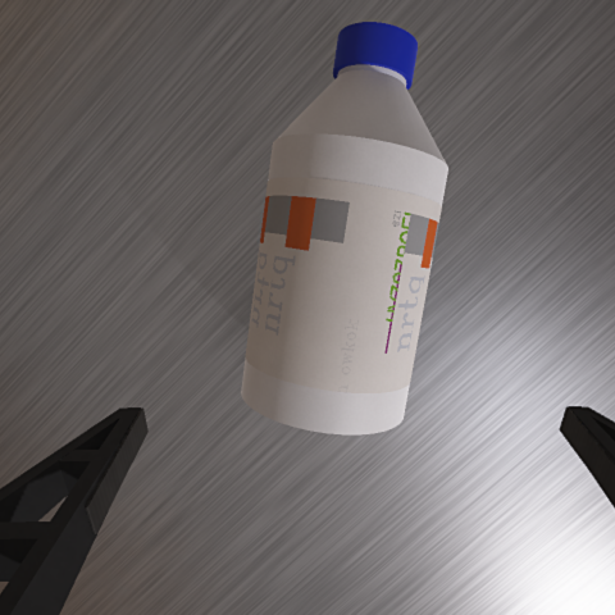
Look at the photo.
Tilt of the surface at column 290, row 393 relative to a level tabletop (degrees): 20
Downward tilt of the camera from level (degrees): 81
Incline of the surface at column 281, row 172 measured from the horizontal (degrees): 52
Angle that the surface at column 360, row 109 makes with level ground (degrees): 37
